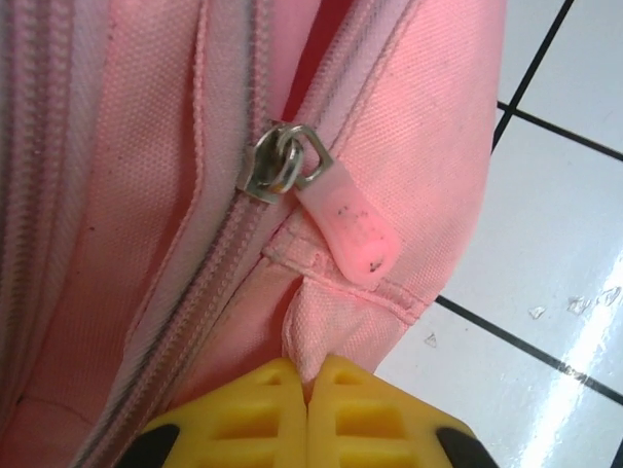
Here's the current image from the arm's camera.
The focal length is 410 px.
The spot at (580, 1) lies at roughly 0.209 m from the camera.
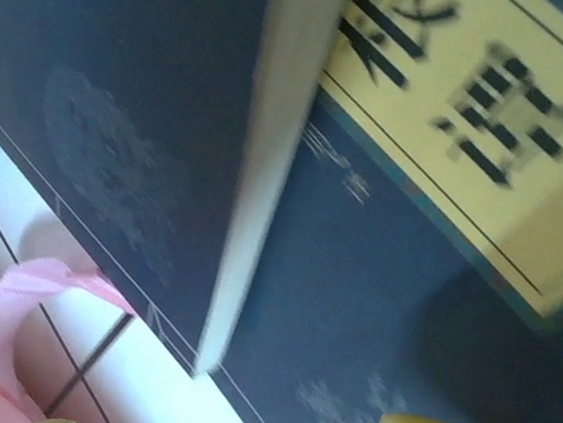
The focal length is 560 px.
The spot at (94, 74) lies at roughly 0.124 m from the camera.
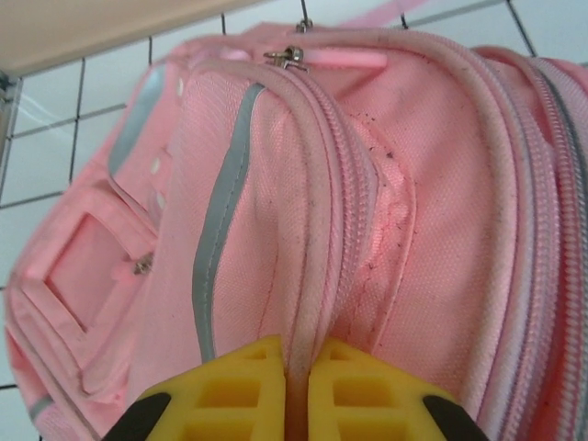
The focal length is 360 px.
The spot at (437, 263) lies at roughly 0.103 m from the camera.
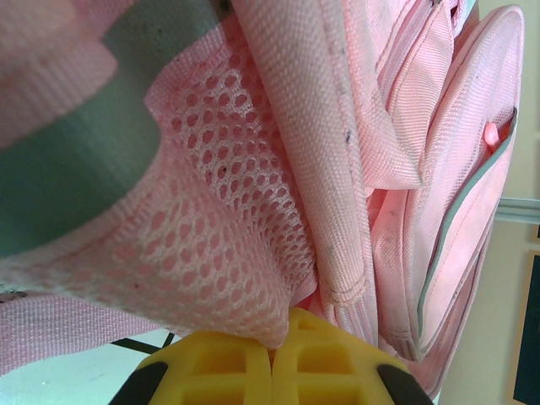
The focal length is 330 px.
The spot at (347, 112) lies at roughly 0.074 m from the camera.
